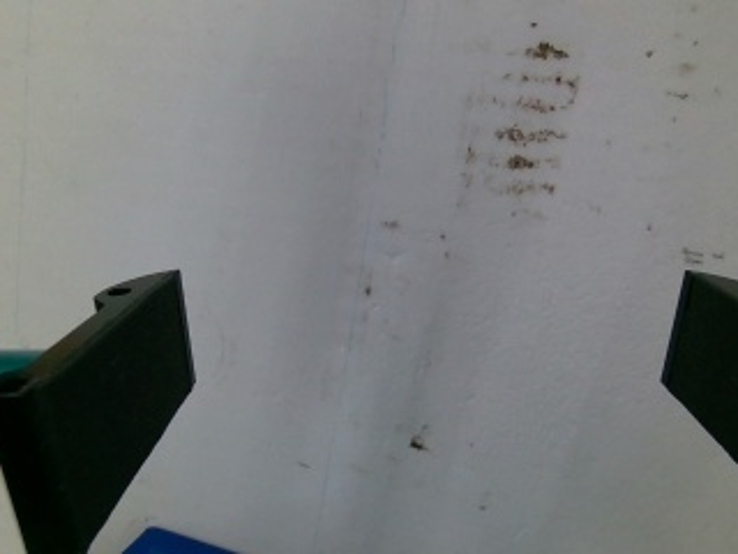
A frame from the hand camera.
Operator: In this image, is the spot at x=716, y=47 over 42 cm away from the camera?
Robot: no
Operator: What's the 3D distance the spot at x=734, y=45 to the spot at x=356, y=81? Tell me briefly.
Robot: ~15.0 cm
Operator: Depth to the spot at x=294, y=356, please. Tell me briefly.
Robot: Depth: 24.0 cm.
Operator: What distance separates the spot at x=305, y=56 from the camera? Tell me briefly.
Robot: Approximately 22.1 cm.
Operator: Depth reading at the spot at x=434, y=407? Tell me briefly.
Robot: It's roughly 23.0 cm from the lens.
Operator: I'm wondering how far the spot at x=305, y=56 is from the spot at x=716, y=47. Tell me briefly.
Robot: Straight line: 16.6 cm.
Operator: How far does the spot at x=734, y=45 lie from the point of view of this shot? Tell me briefly.
Robot: Around 18.9 cm.
